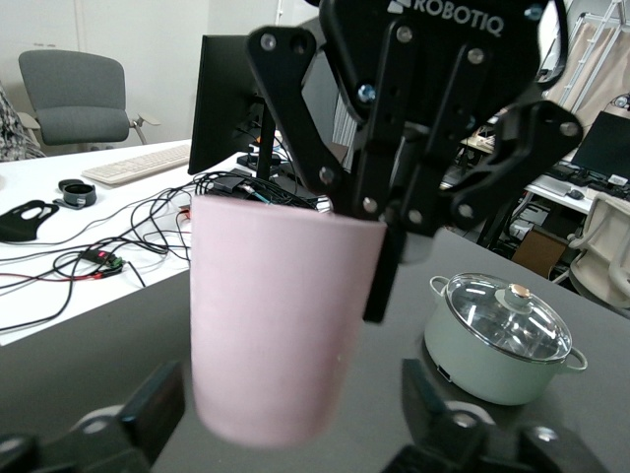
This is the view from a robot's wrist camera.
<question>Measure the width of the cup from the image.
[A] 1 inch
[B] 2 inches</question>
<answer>[B] 2 inches</answer>
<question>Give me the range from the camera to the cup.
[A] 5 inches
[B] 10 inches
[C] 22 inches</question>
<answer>[A] 5 inches</answer>
